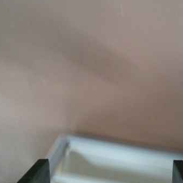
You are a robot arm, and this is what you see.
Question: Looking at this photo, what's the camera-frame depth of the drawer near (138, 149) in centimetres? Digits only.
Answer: 35.3

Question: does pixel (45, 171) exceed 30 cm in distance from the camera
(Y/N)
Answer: N

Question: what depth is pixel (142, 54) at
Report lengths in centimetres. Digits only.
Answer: 29.3

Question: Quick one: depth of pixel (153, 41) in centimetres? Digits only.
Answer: 28.1

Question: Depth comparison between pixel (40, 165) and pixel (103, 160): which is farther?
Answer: pixel (103, 160)

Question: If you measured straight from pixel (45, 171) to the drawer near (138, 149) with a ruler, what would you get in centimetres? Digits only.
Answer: 23.6

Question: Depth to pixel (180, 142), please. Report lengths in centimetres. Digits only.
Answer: 33.3

